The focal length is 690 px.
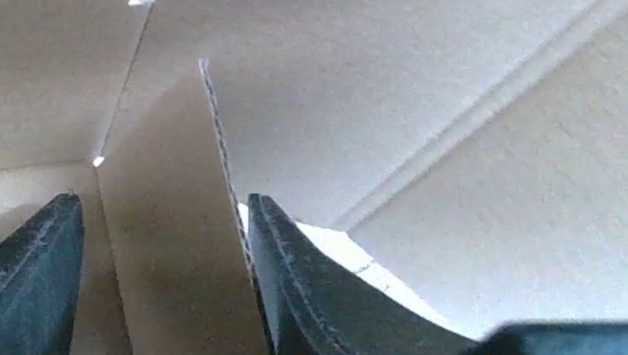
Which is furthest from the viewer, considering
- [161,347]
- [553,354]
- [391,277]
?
[391,277]

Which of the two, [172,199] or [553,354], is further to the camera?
[172,199]

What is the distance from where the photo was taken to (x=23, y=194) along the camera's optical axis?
6.24 inches

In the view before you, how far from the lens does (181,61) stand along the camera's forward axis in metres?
0.130

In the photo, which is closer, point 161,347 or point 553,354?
point 553,354

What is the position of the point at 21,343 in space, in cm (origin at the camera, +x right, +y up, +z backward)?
(-4.1, -2.3, -9.3)

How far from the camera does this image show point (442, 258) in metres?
0.203

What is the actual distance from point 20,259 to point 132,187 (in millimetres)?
52

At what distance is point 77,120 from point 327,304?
7.9 cm

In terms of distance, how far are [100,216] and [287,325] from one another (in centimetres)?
8.5

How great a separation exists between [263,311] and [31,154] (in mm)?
70

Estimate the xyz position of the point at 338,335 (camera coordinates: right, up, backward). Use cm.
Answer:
(0.2, -1.7, -7.8)

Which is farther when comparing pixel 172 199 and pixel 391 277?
pixel 391 277

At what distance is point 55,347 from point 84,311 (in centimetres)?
3.6

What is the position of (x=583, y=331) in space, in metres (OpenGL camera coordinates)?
(0.013, -0.008, -0.038)

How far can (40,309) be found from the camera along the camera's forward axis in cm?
10.5

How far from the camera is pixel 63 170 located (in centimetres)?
16.4

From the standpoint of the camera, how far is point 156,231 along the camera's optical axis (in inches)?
5.65

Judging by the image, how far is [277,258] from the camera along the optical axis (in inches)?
4.22

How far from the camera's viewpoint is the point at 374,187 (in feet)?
0.679

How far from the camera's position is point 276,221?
0.412 feet

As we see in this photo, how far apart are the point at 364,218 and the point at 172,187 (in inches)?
3.30

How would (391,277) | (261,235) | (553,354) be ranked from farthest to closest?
(391,277) → (261,235) → (553,354)
